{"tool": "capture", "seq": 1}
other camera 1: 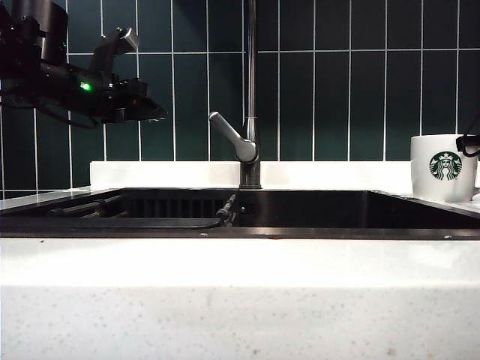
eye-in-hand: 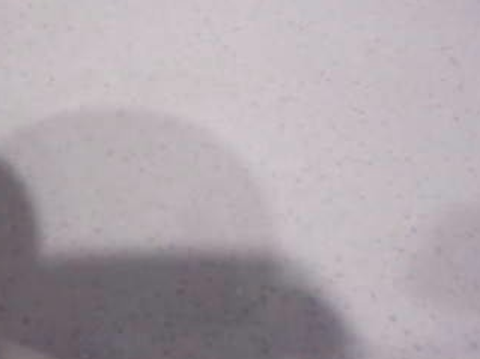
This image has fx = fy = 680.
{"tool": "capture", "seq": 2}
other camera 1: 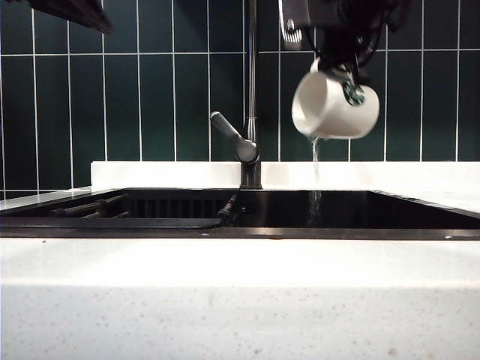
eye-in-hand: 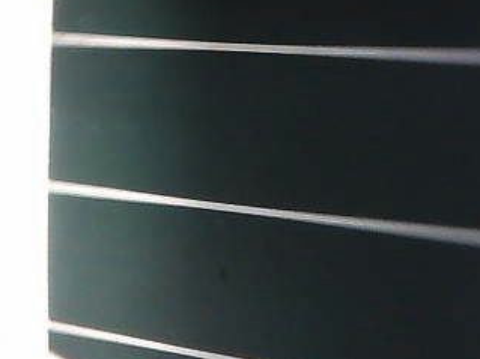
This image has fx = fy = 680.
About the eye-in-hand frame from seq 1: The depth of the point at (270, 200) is 7.5 in.
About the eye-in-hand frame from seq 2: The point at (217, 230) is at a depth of 13.2 in.
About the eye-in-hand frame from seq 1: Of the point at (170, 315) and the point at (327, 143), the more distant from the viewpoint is the point at (327, 143).
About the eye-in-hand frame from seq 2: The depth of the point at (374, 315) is 12.7 in.
